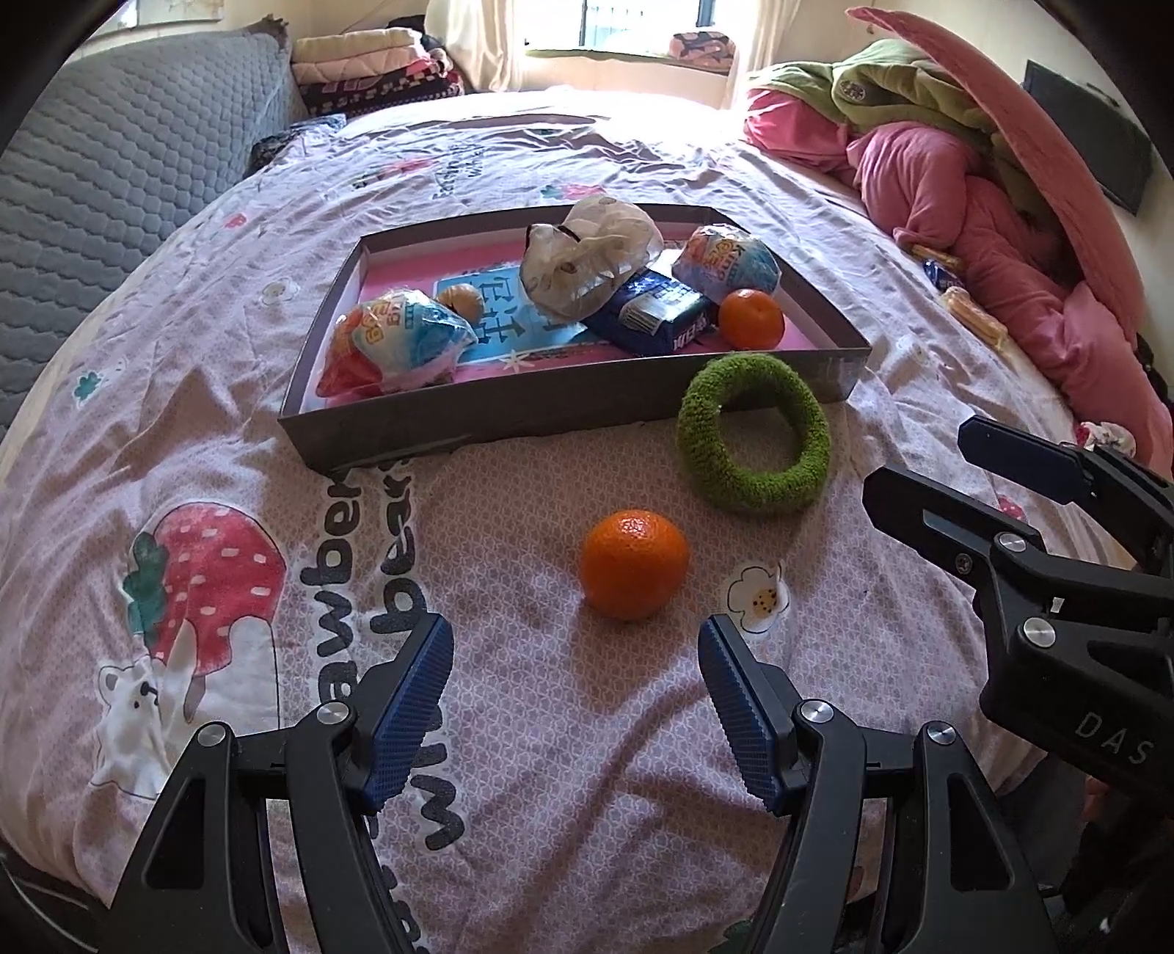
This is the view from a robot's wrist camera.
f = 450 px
The camera depth at the tray is 193 millimetres.
The loose orange is roughly 39 millimetres across.
Looking through the camera, the bed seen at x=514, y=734 is about 134 millimetres away.
Straight-line distance, the loose orange seen at x=634, y=564 to the bed: 69 millimetres.
Looking through the camera, the loose orange is about 147 millimetres away.
